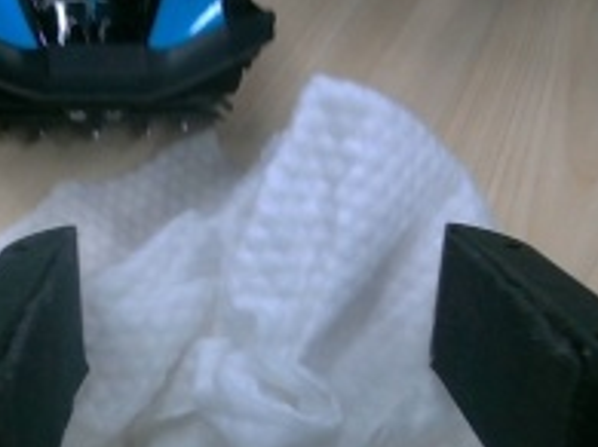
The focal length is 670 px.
Report the depth value at the spot at pixel (314, 420).
A: 14.4 centimeters B: 9.5 centimeters C: 6.3 centimeters
B
Is the crumpled white wipe at (268, 371) at less than 5.8 centimeters from the camera?
A: Yes B: No
B
The crumpled white wipe at (268, 371) to the spot at pixel (348, 26), how far?
A: 5.1 centimeters B: 11.5 centimeters C: 3.4 centimeters D: 7.7 centimeters
B
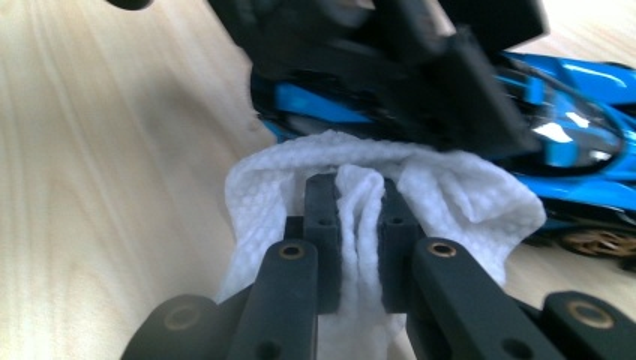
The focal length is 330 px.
Report the depth value at the crumpled white textured wipe at (458, 198).
A: 17.5 centimeters B: 3.7 centimeters C: 8.0 centimeters D: 1.7 centimeters
C
Is the spot at pixel (557, 234) at less than 20 centimeters from the camera?
A: No B: Yes
B
The spot at pixel (627, 252) to the spot at pixel (255, 83), how far?
A: 6.0 centimeters B: 12.4 centimeters
B
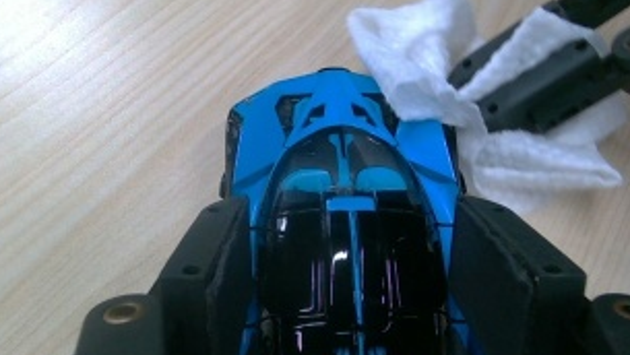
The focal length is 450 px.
Report the depth value at the toy car at (352, 267).
A: 9.7 centimeters B: 5.5 centimeters
A
Is the spot at pixel (160, 186) at less than 31 centimeters from the camera?
A: Yes B: No
A
The toy car at (352, 267) to the spot at pixel (317, 252), how far?
0.9 centimeters
